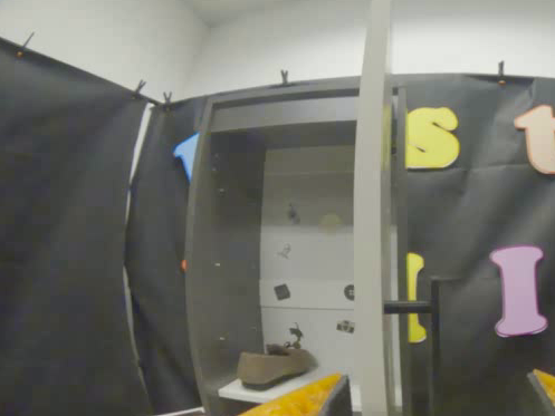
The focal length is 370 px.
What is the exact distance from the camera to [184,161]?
1452 mm

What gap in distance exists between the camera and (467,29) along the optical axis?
5.023ft

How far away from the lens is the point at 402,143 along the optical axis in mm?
587

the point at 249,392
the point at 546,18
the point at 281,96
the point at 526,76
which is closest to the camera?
the point at 249,392

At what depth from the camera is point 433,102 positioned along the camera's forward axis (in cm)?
114.2

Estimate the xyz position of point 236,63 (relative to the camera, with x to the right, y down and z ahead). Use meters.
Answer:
(-0.356, -1.050, 2.218)

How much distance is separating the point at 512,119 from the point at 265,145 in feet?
2.661

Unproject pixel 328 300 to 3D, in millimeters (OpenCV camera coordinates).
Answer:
(115, 251, 845)

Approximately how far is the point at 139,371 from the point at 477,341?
1276 millimetres

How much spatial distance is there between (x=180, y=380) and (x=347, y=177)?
1.024 m

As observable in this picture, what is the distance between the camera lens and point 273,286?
907 mm

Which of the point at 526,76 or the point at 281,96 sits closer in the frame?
the point at 281,96

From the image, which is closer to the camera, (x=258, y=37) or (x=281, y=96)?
(x=281, y=96)

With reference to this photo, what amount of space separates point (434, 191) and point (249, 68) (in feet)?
5.216

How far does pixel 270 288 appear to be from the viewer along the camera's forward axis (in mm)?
907

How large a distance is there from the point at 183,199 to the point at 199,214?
718 mm

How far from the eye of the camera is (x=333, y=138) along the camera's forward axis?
830 millimetres

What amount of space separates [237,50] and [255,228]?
6.045 ft

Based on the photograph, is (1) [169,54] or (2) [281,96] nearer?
(2) [281,96]

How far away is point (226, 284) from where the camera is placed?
773mm

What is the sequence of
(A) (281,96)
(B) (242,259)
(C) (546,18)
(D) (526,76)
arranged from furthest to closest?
(C) (546,18) > (D) (526,76) > (B) (242,259) > (A) (281,96)

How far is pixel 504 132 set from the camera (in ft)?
3.327

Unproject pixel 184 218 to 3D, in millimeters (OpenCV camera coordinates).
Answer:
(-358, 33, 1367)
